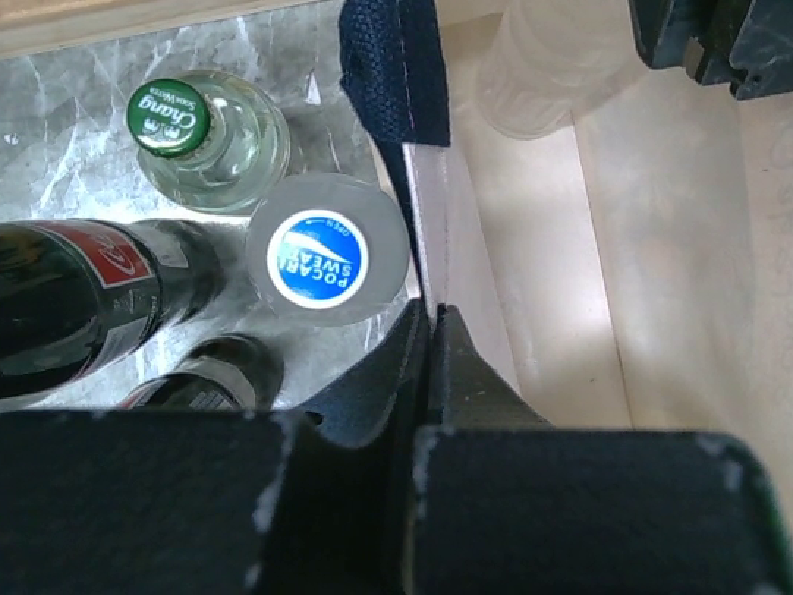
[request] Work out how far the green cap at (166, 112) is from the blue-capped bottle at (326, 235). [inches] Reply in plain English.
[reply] Looks like 3.1 in.
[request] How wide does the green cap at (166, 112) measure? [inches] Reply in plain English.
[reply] Just about 1.0 in.
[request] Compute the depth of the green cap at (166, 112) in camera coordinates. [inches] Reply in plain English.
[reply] Close to 7.6 in.
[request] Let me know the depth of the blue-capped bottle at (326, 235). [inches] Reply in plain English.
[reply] Estimated at 6.6 in.
